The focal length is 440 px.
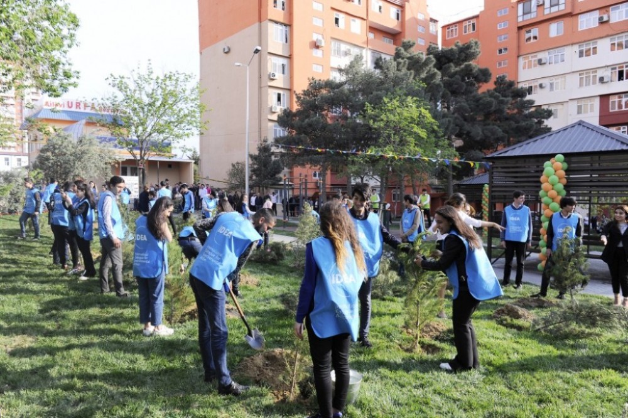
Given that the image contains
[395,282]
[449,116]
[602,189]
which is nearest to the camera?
[395,282]

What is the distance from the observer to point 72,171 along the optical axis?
33688mm

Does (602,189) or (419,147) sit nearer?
(602,189)

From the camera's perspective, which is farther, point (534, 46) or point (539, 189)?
point (534, 46)

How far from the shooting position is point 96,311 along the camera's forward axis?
634 centimetres

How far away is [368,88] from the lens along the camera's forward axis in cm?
2747

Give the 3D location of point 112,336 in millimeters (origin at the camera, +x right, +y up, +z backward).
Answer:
(-2462, -1551, -5387)

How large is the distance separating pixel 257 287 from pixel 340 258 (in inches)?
210

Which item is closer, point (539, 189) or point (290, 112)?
point (539, 189)

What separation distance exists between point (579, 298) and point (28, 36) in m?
12.1

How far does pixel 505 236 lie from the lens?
27.9ft

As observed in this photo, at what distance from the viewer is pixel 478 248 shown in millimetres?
4309

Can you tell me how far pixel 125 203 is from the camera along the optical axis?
42.6 feet

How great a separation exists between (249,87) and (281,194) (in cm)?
1028

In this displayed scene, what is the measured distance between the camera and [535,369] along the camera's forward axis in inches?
183

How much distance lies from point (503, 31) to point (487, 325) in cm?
4559

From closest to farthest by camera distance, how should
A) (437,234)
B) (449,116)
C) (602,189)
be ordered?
(437,234), (602,189), (449,116)

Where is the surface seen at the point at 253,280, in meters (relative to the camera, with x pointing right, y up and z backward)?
(-1.19, -1.40, -8.70)

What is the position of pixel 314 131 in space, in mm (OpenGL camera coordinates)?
(19, 4803, -27359)

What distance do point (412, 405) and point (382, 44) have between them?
143 feet

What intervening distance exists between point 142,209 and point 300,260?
6.77 m

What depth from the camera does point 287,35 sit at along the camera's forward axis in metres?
36.4

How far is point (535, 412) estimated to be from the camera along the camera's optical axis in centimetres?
372
